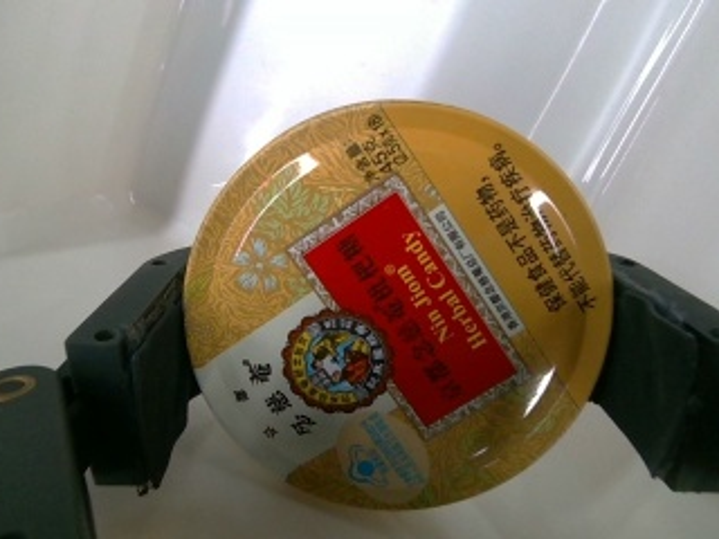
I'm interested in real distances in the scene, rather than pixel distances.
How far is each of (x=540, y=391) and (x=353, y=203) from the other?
0.130ft

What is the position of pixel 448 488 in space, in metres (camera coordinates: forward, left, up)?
(0.077, -0.014, -0.034)

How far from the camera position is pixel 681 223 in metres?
0.165

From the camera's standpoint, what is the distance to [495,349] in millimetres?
72

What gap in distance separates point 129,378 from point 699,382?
2.94 inches

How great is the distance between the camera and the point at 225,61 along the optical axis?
6.33 inches

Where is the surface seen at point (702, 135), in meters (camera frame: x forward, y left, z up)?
(0.158, -0.108, 0.042)

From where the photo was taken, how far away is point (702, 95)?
0.155m

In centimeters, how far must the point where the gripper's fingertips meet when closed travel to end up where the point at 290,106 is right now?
8.4

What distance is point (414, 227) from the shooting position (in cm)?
6.8

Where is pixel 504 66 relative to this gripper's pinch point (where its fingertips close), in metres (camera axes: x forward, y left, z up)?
(0.043, -0.042, 0.072)

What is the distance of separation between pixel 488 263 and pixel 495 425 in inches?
0.99

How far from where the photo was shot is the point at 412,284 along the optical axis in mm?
70

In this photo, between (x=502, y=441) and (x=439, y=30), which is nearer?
(x=502, y=441)

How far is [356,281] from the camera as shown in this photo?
69 mm

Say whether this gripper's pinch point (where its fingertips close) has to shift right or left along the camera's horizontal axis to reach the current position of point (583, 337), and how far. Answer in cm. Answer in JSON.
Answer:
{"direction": "right", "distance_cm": 2.9}

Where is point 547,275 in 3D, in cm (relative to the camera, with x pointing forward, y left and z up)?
(7.0, -2.6, -0.1)

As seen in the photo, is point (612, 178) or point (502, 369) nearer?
point (502, 369)

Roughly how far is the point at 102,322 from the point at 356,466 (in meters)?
0.043

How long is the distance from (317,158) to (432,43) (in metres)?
0.110

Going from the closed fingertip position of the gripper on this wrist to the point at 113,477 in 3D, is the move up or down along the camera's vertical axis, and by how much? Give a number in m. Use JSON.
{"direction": "down", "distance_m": 0.022}

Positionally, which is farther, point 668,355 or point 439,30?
point 439,30

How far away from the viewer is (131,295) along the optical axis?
73mm

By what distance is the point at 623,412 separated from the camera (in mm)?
79
